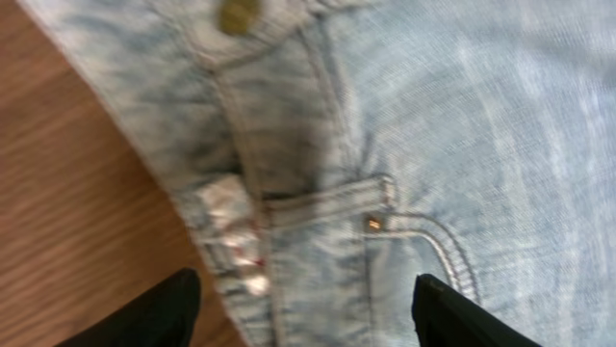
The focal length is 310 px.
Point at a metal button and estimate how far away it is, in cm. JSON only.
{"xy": [232, 15], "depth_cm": 12.0}
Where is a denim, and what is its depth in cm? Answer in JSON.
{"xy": [411, 115], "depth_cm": 13.3}
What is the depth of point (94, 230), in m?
0.134
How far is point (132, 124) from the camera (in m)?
0.126
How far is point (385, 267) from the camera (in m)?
0.148
